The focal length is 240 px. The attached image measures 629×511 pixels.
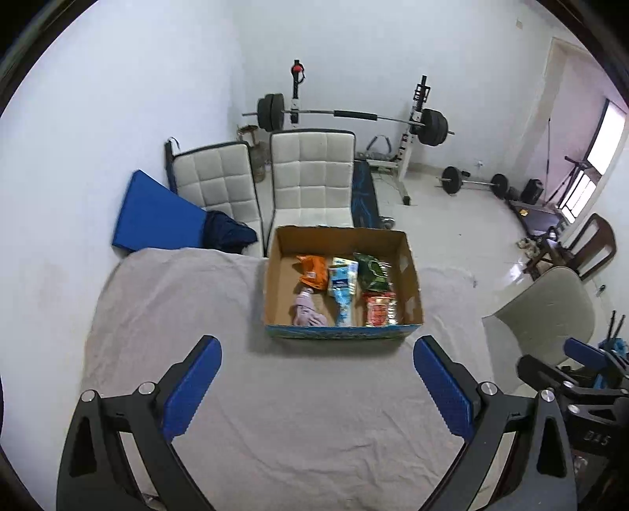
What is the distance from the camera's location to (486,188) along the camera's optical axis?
218.8 centimetres

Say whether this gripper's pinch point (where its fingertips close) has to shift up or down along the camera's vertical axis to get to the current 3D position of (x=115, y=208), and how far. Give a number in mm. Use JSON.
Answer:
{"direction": "up", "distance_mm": 229}

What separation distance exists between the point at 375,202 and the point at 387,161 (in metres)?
0.67

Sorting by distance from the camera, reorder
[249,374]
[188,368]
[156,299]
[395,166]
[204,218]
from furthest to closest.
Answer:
[395,166] → [204,218] → [156,299] → [249,374] → [188,368]

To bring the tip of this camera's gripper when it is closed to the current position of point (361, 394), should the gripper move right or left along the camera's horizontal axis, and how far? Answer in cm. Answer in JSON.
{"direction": "right", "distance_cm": 10.0}

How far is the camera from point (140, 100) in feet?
1.89

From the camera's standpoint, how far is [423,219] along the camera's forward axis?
1824 mm

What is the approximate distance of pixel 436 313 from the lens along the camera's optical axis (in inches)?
22.43

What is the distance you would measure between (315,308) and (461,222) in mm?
1893

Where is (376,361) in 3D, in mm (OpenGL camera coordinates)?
(139, -220, -505)

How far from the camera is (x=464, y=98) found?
1475mm

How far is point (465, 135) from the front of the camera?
1.78 m

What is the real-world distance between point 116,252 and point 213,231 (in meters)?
0.47

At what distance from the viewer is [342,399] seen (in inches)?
17.92

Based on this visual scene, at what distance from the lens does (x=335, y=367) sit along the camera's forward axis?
1.629 feet

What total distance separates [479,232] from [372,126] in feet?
4.42

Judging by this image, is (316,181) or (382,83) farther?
(382,83)

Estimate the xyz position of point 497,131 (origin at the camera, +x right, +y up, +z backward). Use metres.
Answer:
(1.865, 1.372, -1.639)

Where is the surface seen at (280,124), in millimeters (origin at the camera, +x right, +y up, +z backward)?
(-260, 1056, -1567)

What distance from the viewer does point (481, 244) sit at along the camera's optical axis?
169.8cm

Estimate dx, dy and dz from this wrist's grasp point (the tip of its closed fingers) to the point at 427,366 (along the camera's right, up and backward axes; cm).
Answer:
(5.3, -1.3, 3.2)

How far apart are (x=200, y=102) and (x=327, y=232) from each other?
1.18m

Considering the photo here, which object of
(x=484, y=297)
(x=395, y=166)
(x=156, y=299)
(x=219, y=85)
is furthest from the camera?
(x=395, y=166)

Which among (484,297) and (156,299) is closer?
(156,299)

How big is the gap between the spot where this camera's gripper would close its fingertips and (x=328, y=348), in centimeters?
42.3

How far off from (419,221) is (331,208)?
0.96 meters

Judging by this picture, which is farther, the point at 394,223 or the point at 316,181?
the point at 394,223
